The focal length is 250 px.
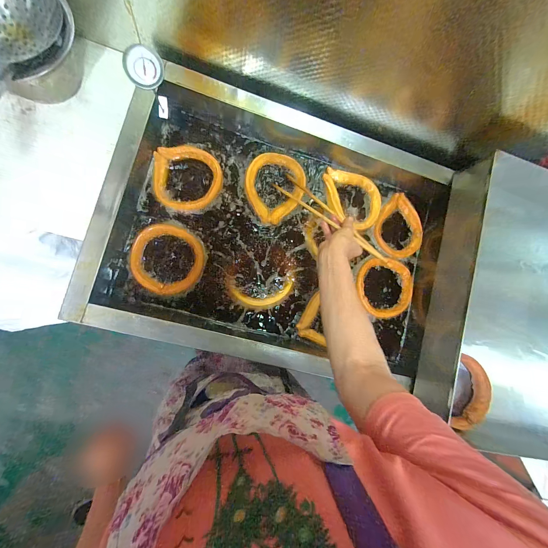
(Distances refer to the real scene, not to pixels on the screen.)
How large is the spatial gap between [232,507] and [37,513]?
1623mm

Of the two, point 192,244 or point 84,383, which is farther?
point 84,383

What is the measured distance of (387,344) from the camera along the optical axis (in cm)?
68.8

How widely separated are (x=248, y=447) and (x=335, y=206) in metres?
0.57

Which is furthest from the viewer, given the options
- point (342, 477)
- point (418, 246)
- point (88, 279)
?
point (418, 246)

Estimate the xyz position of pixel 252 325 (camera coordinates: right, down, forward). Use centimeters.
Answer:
(-5.3, 12.8, 61.6)

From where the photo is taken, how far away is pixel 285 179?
25.61 inches

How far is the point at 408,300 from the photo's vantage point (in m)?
0.67

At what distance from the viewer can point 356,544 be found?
0.16 m

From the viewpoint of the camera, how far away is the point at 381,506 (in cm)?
17.9

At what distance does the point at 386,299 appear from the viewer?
67.6 centimetres

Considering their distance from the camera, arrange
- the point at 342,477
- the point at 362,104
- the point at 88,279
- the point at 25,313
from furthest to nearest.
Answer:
the point at 25,313 → the point at 362,104 → the point at 88,279 → the point at 342,477

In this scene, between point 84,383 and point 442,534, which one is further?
point 84,383

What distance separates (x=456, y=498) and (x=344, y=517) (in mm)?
83

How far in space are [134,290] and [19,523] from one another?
55.43 inches

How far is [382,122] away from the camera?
0.58m

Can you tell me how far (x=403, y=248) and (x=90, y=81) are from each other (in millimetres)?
862

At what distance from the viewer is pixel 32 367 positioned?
3.584 ft

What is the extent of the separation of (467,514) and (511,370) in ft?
4.38

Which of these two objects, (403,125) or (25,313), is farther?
(25,313)

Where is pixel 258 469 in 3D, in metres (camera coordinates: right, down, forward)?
(-0.014, 0.174, 0.220)

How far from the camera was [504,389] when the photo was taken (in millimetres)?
1168

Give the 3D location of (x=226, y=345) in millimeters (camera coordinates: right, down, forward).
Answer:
(-104, 157, 538)
